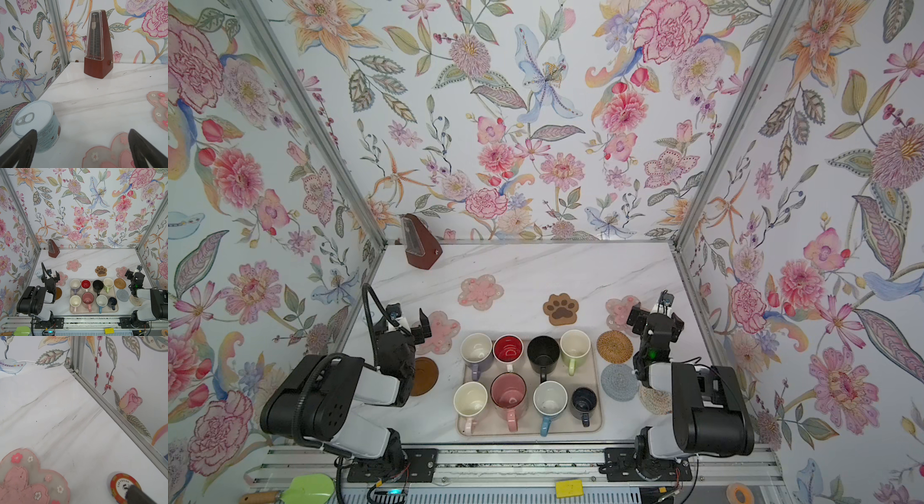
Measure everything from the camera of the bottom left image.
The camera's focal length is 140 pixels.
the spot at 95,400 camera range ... 0.354 metres
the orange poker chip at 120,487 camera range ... 0.199 metres
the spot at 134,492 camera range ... 0.096 metres
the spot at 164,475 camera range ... 0.232 metres
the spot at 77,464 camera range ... 0.220 metres
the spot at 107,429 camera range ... 0.276 metres
